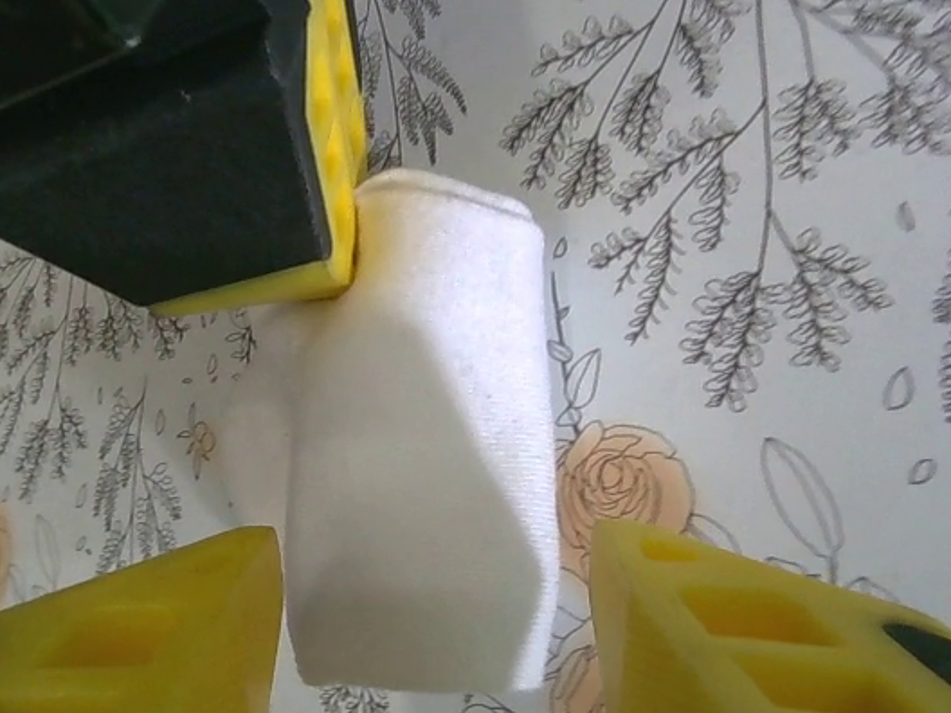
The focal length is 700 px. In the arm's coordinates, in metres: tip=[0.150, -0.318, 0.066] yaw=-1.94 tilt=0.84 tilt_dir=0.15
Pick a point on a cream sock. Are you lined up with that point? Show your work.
Cream sock: at (429, 461)
Going straight down, the gripper lands at: (492, 546)
Gap right in the image ≈ -0.007 m
Gap up in the image ≈ 0.013 m
Image right, in the arm's axes = (cos(yaw), sin(yaw)) = (cos(-1.94), sin(-1.94)) = (-0.361, -0.933)
Image up, in the arm's axes = (-sin(yaw), cos(yaw)) = (0.933, -0.361)
Move = gap right · image right + gap up · image up = -0.007 · (-0.361, -0.933) + 0.013 · (0.933, -0.361) = (0.015, 0.002) m
Target = tip + move = (0.150, -0.318) + (0.015, 0.002) = (0.165, -0.316) m
Distance to move = √(0.015² + 0.002²) = 0.015 m
Lined up (within 0.02 m)? 0.015 < 0.02, so yes
